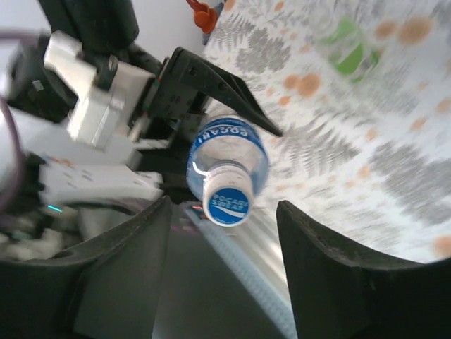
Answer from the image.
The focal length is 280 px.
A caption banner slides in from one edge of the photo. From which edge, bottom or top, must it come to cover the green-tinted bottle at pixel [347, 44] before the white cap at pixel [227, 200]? top
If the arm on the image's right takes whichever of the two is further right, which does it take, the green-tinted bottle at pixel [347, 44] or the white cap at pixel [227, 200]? the green-tinted bottle
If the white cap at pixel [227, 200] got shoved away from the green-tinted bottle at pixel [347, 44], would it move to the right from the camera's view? no
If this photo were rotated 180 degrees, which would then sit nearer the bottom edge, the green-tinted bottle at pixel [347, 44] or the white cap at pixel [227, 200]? the green-tinted bottle
